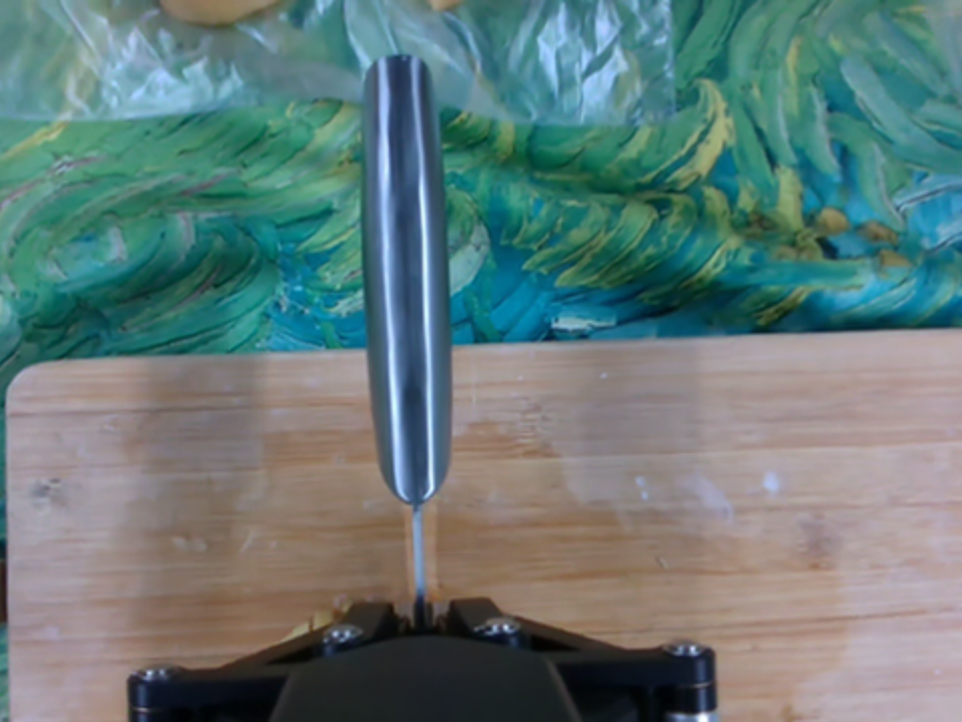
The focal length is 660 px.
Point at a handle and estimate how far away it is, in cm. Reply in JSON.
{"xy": [405, 213], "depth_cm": 15.7}
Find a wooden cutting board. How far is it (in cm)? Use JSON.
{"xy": [734, 492], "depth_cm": 24.3}
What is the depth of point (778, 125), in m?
0.261
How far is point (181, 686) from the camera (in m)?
0.111
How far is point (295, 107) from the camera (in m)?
0.235
